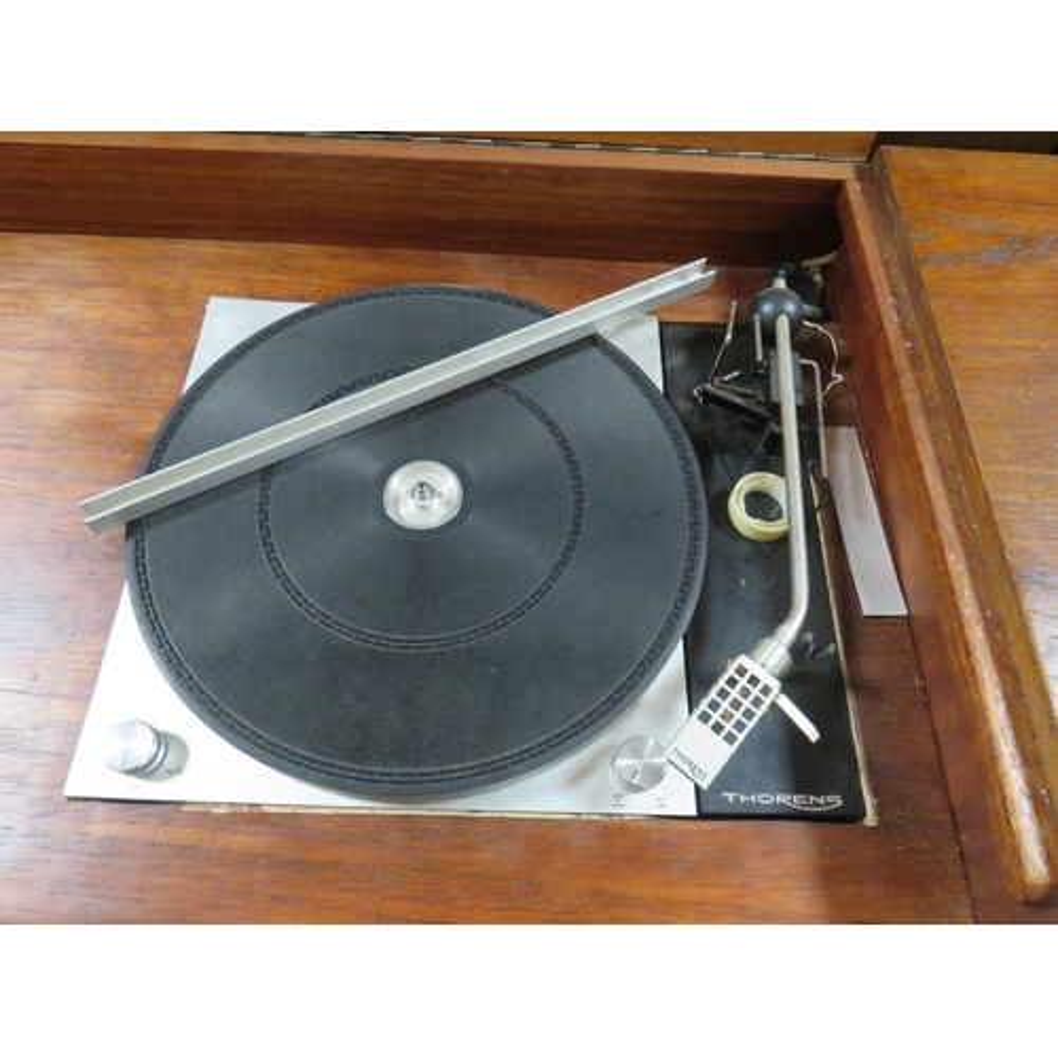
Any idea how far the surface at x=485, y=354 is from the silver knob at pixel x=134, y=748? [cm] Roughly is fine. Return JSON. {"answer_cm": 28}
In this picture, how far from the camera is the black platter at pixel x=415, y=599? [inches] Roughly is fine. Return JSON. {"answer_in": 23}
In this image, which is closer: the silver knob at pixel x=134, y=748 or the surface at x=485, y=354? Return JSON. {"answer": "silver knob at pixel x=134, y=748"}
